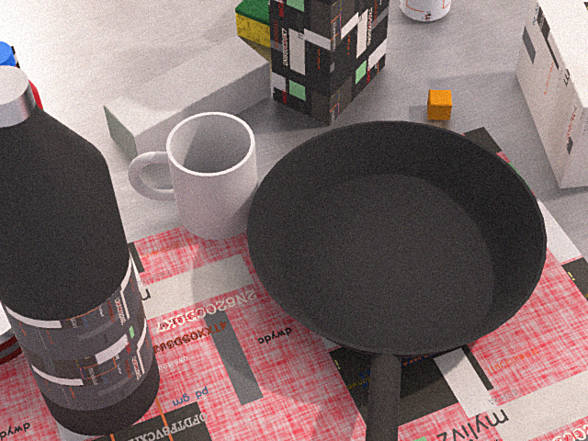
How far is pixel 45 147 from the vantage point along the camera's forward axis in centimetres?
52.6

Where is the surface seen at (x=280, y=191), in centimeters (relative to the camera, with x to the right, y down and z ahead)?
(-1.1, -2.5, 82.8)

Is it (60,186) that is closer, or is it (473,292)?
(60,186)

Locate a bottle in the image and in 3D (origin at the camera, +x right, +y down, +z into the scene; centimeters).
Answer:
(69, 271), at (-13.1, 3.0, 56.7)

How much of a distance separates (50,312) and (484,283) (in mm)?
365

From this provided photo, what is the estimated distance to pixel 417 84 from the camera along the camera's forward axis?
953 mm

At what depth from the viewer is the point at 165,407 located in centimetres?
73.3

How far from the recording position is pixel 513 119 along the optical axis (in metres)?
0.92

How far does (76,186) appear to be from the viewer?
543 mm

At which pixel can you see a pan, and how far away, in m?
(396,245), 0.821 m

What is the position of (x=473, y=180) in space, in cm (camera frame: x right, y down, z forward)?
(15.6, -3.5, 84.4)

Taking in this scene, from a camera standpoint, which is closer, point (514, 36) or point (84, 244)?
point (84, 244)

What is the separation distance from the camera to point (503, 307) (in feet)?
2.49

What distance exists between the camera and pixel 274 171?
0.82m

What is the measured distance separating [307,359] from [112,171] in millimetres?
268

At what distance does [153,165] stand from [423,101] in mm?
265

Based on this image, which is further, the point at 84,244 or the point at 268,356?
the point at 268,356

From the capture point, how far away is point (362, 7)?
2.831ft

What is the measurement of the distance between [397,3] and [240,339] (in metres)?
0.45
